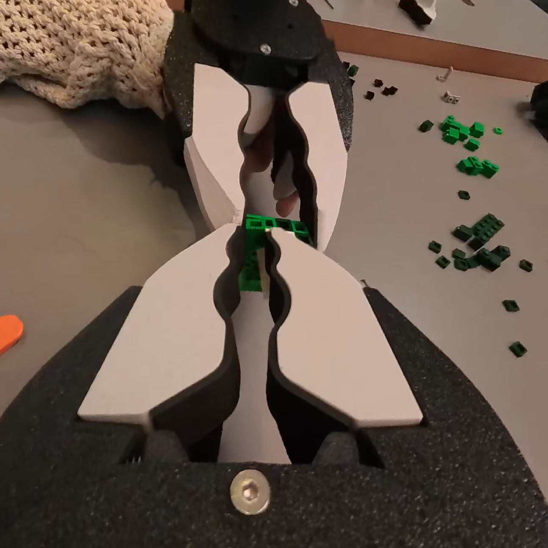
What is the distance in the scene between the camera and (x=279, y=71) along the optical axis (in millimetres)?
175

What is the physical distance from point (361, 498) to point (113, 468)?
0.127 feet

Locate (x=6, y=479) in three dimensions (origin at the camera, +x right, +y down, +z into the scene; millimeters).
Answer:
(-42, 32, 53)

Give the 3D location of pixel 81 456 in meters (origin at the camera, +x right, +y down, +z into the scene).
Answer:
(-0.032, 0.030, 0.057)

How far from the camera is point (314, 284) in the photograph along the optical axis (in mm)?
97

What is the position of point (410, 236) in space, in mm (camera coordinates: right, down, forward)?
(105, -31, 270)

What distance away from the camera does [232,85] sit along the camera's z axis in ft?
0.52

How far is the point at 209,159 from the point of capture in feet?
0.47

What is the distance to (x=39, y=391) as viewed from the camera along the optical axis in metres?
0.07

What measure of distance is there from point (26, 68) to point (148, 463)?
31.5cm

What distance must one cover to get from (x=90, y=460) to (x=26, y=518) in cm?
1.1

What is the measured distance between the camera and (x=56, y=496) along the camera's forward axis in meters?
0.05

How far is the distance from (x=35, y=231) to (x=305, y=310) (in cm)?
19.3

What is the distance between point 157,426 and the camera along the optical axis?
0.208 feet

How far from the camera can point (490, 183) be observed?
0.33 meters

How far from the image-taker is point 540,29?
52.9 cm
